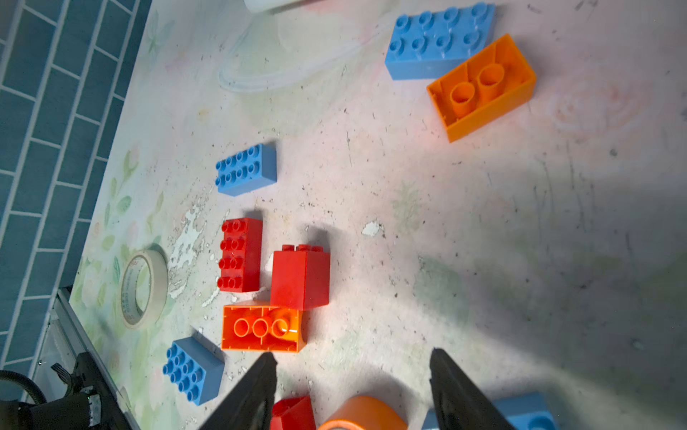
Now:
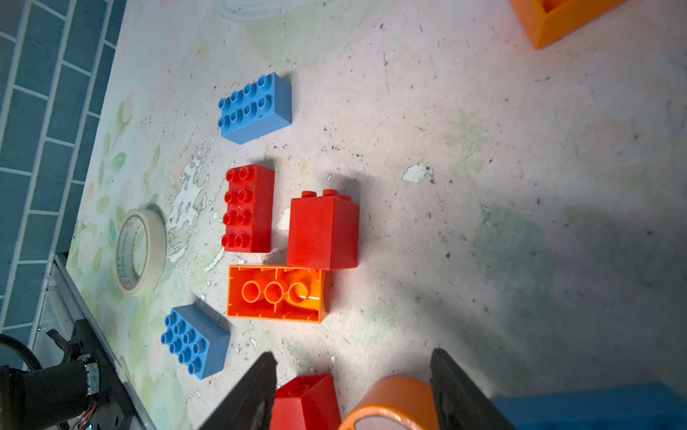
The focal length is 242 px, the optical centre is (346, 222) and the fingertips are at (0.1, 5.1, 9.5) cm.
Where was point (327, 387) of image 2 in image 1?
[306, 407]
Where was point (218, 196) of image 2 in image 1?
[215, 240]
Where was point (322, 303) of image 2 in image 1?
[300, 336]
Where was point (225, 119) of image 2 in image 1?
[221, 178]
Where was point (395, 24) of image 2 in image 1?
[354, 110]
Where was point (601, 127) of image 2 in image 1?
[495, 202]
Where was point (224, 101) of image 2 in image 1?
[220, 163]
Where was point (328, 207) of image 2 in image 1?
[302, 259]
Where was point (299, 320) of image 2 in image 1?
[281, 351]
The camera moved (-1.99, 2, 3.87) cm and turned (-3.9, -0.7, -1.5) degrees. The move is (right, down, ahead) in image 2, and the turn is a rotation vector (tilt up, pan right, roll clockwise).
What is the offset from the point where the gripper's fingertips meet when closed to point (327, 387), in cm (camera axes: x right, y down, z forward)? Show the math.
In image 1: (306, 407)
Lens distortion: small
Without the rotation = (306, 407) rotated by (3.9, 0.7, 1.5) degrees = (306, 381)
Disparity in x = 306 - 327 = -21 px
Pixels from centre = 306 - 346 = -40 px
Depth = (focal length * move right - pixels from centre * move ahead) / disparity = (242 * (-1.99) - (-40) * 3.87) / (-21) = (-481.58 - (-154.8)) / (-21) = -326.78 / (-21) = 15.6 cm
Right of the camera: about -1.2 cm
Down from the camera: about 9.9 cm
Offset = (right, down, depth) - fingertips = (-1.2, 9.9, 15.6) - (0.1, 5.1, 9.5) = (-1.3, 4.8, 6.1) cm
Is that point where the fingertips would close? no
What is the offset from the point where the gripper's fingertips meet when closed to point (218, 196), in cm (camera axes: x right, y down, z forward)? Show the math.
In image 1: (215, 240)
Lens distortion: small, but non-square pixels can throw off triangulation
Depth: about 23.6 cm
Right of the camera = (x - centre x) * depth / focal length = (218 - 346) * 23.6 / 242 = -12.5 cm
Down from the camera = (y - centre y) * depth / focal length = (196 - 222) * 23.6 / 242 = -2.5 cm
Offset = (right, down, depth) - fingertips = (-12.5, -2.5, 23.6) - (0.1, 5.1, 9.5) = (-12.6, -7.6, 14.1) cm
Is that point where the fingertips would close? no
